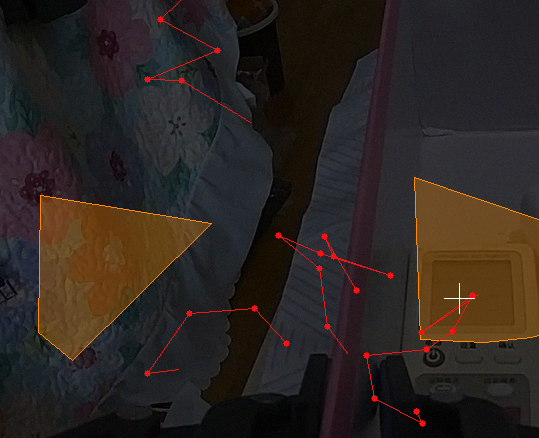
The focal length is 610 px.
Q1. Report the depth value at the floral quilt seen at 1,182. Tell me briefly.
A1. 69.8 cm from the camera.

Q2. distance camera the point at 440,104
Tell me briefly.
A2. Maybe 31.0 cm.

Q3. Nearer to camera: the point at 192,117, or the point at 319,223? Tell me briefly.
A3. That would be the point at 319,223.

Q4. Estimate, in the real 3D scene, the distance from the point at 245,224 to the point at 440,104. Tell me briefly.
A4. About 91.3 cm, straight-line.

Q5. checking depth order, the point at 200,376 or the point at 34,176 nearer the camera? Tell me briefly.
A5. The point at 34,176 is in front.

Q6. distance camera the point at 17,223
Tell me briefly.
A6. Somewhere near 73.2 cm.

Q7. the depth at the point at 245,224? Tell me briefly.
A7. That's 120.9 cm.

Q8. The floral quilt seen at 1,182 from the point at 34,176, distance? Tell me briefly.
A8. Just about 4.5 cm.

